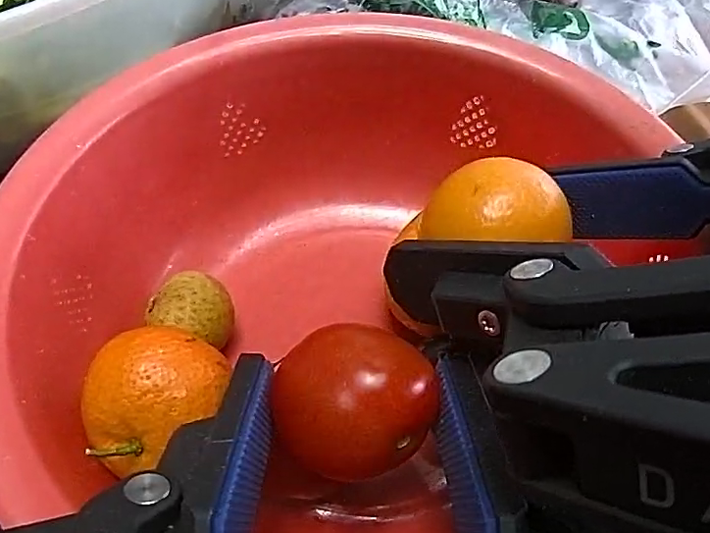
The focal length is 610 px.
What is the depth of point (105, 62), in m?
0.19
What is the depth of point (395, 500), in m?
0.14
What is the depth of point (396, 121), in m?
0.21
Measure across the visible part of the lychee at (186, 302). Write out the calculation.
Real size ≈ 2.4 cm
Opposite edges: (155, 292), (234, 318)
Apparent size = √((234 − 155)² + (318 − 292)²) = 83 px
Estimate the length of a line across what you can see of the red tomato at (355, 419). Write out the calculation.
Real size ≈ 3.1 cm
Opposite edges: (355, 323), (355, 482)
Apparent size = 482 − 323 = 159 px
